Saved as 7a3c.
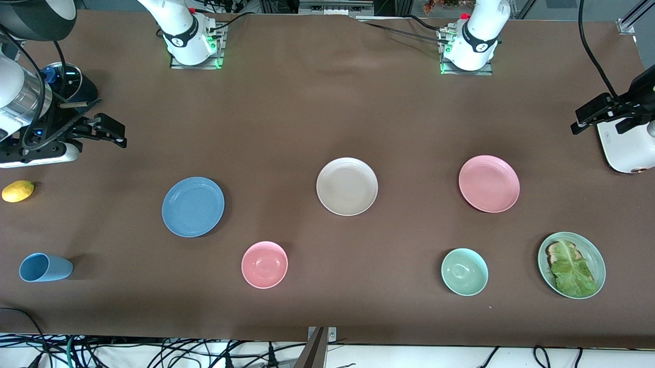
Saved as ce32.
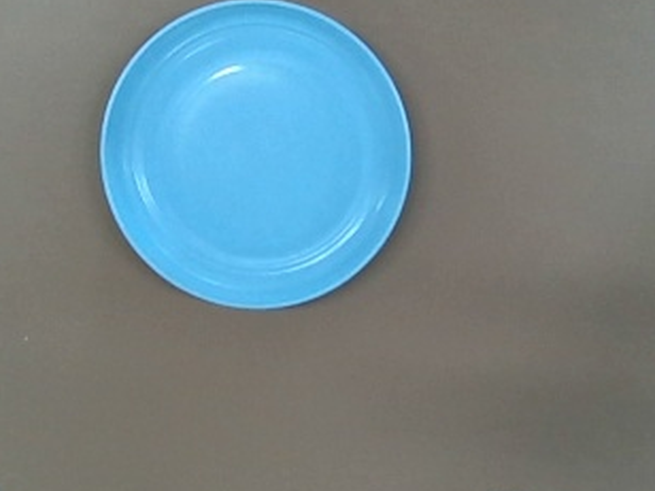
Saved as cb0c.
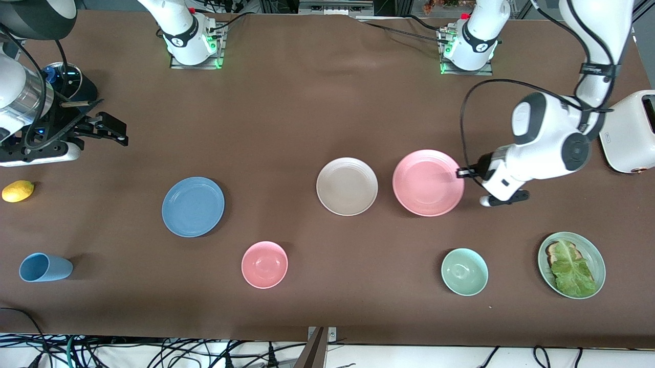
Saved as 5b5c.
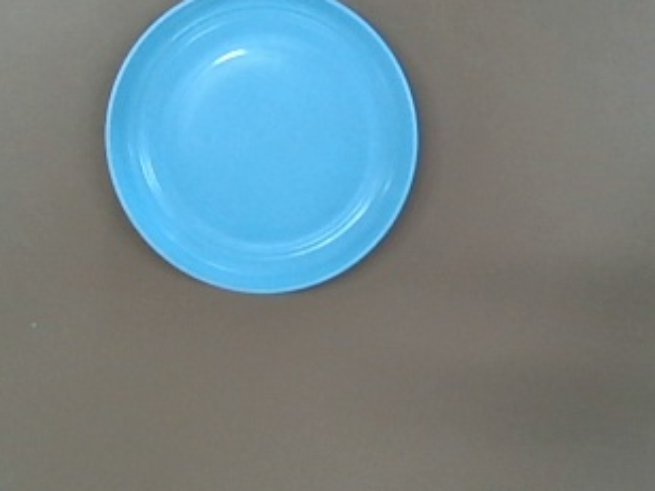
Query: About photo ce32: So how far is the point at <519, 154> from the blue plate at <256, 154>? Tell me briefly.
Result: I'd say 6.9 in.
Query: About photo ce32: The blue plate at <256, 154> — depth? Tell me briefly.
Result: Maybe 21.4 in.
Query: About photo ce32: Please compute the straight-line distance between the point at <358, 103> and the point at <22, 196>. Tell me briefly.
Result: Approximately 9.3 in.
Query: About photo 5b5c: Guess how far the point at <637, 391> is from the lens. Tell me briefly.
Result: It's about 23.0 in away.
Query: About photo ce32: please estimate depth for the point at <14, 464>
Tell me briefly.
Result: 23.4 in from the camera.
